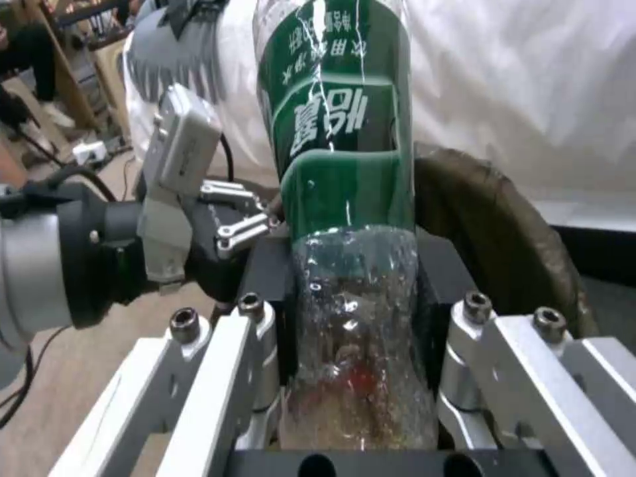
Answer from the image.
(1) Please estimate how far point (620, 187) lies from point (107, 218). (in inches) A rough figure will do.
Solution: 19 in
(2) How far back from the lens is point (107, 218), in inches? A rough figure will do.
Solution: 10 in
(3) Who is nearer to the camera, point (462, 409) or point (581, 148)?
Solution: Point (462, 409)
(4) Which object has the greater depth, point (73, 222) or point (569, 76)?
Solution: Point (569, 76)
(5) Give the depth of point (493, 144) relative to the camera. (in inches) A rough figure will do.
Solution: 16 in
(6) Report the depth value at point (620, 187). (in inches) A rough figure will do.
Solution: 13 in
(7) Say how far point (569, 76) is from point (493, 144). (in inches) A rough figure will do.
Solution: 4 in
